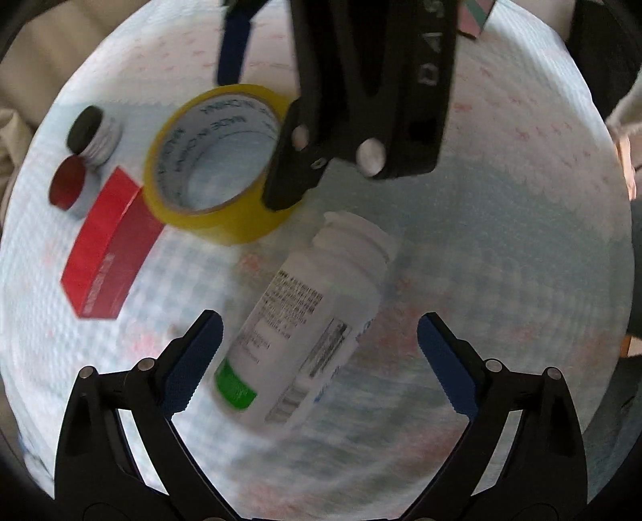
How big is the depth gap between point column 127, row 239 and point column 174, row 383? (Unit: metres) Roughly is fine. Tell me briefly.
Around 0.06 metres deeper.
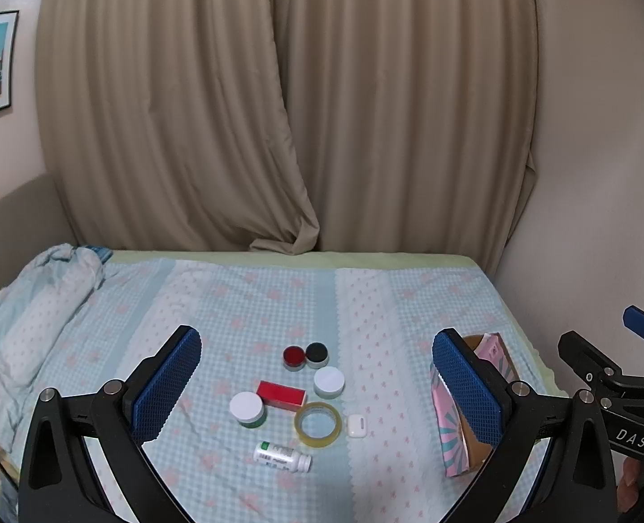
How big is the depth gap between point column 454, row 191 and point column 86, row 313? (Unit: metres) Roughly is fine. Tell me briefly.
Around 0.29 metres deeper.
